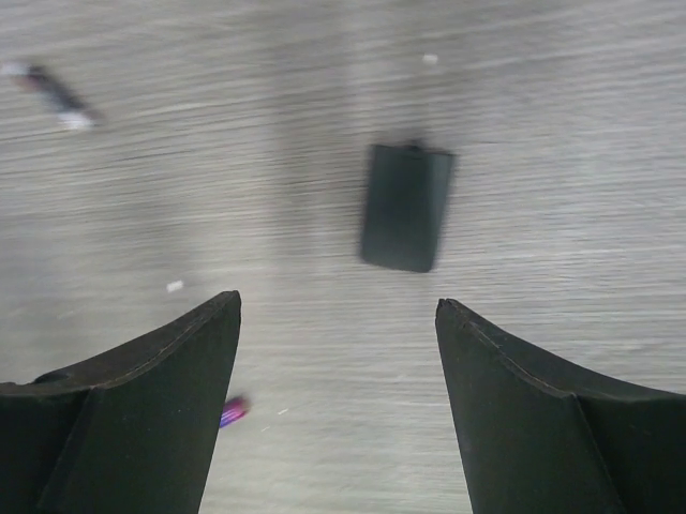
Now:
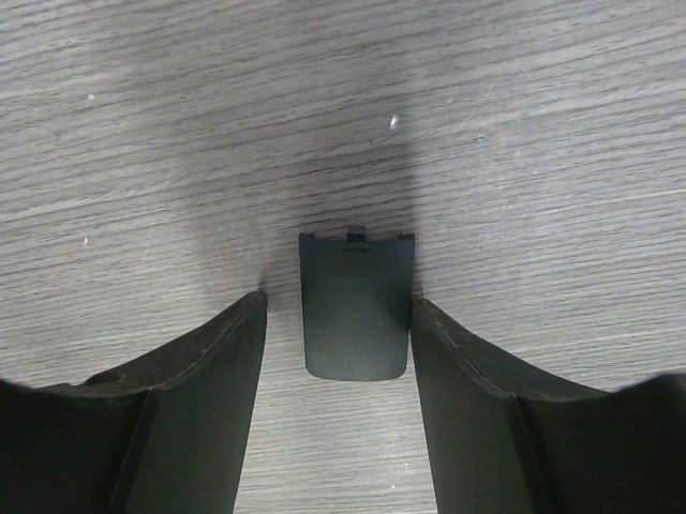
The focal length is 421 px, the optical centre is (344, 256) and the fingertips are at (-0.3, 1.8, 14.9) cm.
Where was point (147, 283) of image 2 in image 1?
[234, 173]
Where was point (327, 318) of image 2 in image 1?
[382, 214]
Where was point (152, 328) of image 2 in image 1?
[231, 211]
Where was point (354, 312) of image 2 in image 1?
[404, 210]
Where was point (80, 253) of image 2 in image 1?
[190, 145]
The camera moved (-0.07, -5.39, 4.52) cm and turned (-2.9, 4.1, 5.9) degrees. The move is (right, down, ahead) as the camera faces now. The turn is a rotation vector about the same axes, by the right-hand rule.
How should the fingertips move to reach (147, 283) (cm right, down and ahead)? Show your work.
In image 1: (234, 173)
Lens distortion: small
Corrected for the turn = (234, 173) rotated by (2.9, -4.1, -5.9) degrees = (190, 162)
Disparity in y = 162 - 283 = -121 px
Pixels from centre = 162 - 256 = -94 px
Depth = (focal length × move down - pixels from centre × move ahead) / disparity = (421 × (-5.39) - (-94) × 4.52) / (-121) = (-2269.19 - (-424.88)) / (-121) = -1844.31 / (-121) = 15.2 cm
Right of the camera = (x - centre x) × depth / focal length = (147 - 344) × 15.2 / 421 = -7.1 cm
Down from the camera = (y - centre y) × depth / focal length = (283 - 256) × 15.2 / 421 = 1.0 cm
Offset = (right, down, depth) - fingertips = (-7.1, 1.0, 15.2) - (-0.3, 1.8, 14.9) = (-6.8, -0.8, 0.3) cm
Between the fingers? no
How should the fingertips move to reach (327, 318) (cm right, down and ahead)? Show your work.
In image 1: (382, 214)
Lens distortion: small
Corrected for the turn = (382, 214) rotated by (2.9, -4.1, -5.9) degrees = (346, 190)
Disparity in y = 190 - 318 = -128 px
Pixels from centre = 190 - 256 = -66 px
Depth = (focal length × move down - pixels from centre × move ahead) / disparity = (421 × (-5.39) - (-66) × 4.52) / (-128) = (-2269.19 - (-298.32)) / (-128) = -1970.87 / (-128) = 15.4 cm
Right of the camera = (x - centre x) × depth / focal length = (327 - 344) × 15.4 / 421 = -0.6 cm
Down from the camera = (y - centre y) × depth / focal length = (318 - 256) × 15.4 / 421 = 2.3 cm
Offset = (right, down, depth) - fingertips = (-0.6, 2.3, 15.4) - (-0.3, 1.8, 14.9) = (-0.3, 0.5, 0.5) cm
Between the fingers? yes
